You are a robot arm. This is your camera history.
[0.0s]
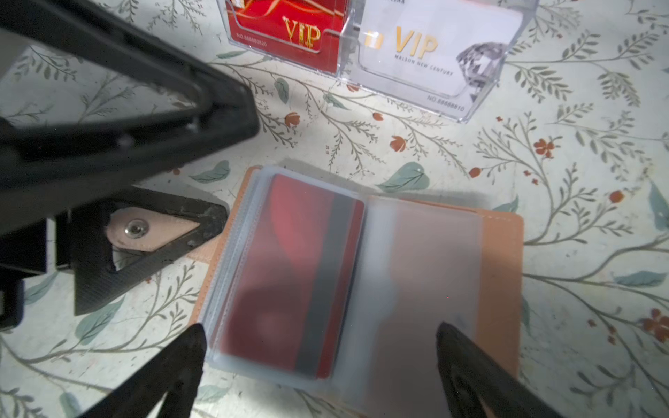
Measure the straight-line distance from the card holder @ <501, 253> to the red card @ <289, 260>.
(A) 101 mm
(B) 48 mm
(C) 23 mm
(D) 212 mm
(A) 101 mm
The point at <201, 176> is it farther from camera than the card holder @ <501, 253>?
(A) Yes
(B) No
(A) Yes
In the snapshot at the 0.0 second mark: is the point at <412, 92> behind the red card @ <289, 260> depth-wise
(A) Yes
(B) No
(A) Yes
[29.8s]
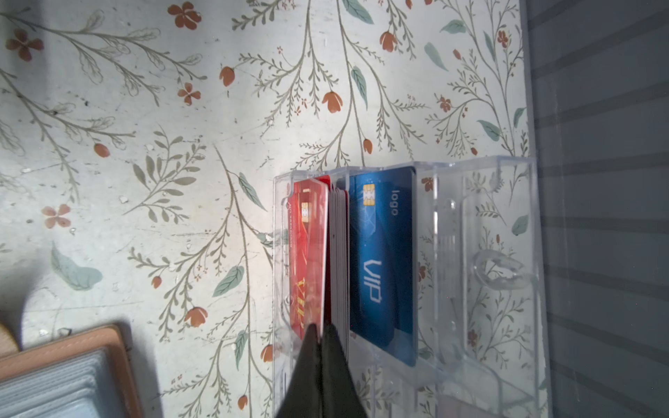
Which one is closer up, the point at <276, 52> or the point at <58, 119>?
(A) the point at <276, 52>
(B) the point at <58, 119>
(B) the point at <58, 119>
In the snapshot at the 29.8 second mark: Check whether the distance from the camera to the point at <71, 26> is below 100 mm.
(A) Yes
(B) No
(B) No
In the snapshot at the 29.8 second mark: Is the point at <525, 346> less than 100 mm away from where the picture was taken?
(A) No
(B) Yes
(A) No
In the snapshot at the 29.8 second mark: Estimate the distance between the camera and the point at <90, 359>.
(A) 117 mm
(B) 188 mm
(A) 117 mm
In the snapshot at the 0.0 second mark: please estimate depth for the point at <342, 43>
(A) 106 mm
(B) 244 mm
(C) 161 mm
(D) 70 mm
(C) 161 mm
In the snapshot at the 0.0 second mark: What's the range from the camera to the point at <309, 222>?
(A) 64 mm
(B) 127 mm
(B) 127 mm
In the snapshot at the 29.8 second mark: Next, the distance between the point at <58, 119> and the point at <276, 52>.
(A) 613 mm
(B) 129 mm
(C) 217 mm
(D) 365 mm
(B) 129 mm
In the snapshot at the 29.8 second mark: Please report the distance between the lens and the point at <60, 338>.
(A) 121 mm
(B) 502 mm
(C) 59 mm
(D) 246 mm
(A) 121 mm
